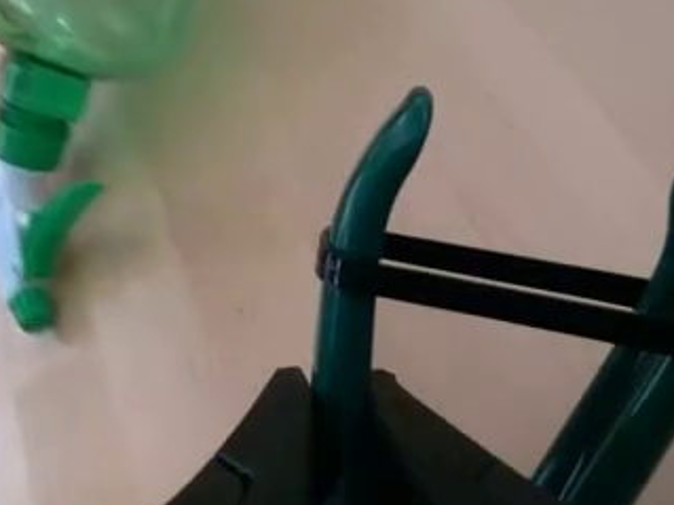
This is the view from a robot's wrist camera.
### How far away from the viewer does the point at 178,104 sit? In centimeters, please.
About 28.2 centimeters

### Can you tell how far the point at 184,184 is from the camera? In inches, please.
About 10.5 inches

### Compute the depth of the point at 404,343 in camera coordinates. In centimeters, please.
About 20.6 centimeters

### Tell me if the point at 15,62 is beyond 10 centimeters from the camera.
Yep

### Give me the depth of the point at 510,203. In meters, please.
About 0.207 meters

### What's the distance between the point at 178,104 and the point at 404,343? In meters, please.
About 0.145 meters

